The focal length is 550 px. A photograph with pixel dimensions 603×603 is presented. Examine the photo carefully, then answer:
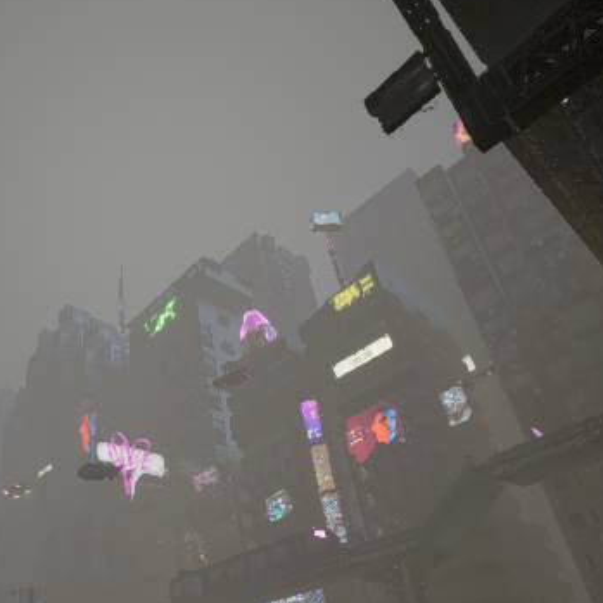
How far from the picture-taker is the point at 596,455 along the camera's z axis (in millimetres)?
38633

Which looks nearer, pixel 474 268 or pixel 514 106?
pixel 514 106

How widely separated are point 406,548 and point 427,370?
24.6m

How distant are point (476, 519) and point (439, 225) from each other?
30850 millimetres

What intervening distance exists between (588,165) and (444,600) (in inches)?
1605

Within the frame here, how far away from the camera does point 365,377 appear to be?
207ft

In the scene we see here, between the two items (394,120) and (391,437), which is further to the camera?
(391,437)

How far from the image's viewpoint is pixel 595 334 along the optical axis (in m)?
48.3

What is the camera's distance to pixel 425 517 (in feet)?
135

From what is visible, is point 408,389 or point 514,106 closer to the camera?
point 514,106

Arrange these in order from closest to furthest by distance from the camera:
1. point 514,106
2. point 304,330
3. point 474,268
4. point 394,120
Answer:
point 514,106, point 394,120, point 474,268, point 304,330

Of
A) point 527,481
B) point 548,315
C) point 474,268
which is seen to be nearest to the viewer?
point 527,481

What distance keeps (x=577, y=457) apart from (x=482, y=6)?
1201 inches

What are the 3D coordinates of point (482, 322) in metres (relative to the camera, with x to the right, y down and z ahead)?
(16.16, 2.54, 54.71)

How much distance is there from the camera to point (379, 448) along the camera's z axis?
181 ft

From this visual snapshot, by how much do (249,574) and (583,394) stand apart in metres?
32.4

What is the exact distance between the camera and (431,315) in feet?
241

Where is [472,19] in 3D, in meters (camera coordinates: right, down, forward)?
(4.47, -7.53, 17.80)

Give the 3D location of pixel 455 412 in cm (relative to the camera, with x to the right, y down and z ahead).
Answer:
(1614, 1253, 6213)

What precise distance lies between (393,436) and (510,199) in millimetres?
25655

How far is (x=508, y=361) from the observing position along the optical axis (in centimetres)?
5160

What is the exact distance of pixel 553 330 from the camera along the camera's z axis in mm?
52003

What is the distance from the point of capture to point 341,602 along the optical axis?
5518 centimetres
